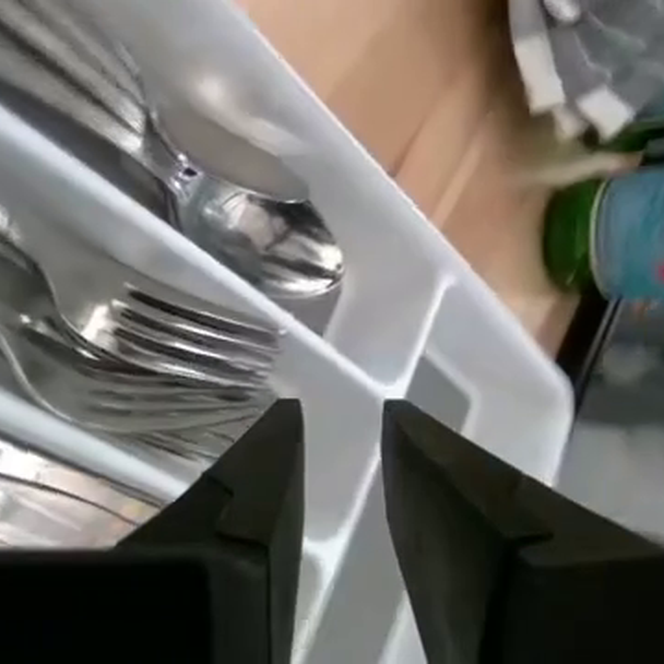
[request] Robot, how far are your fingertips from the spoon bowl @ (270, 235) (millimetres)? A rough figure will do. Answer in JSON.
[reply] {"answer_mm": 98}
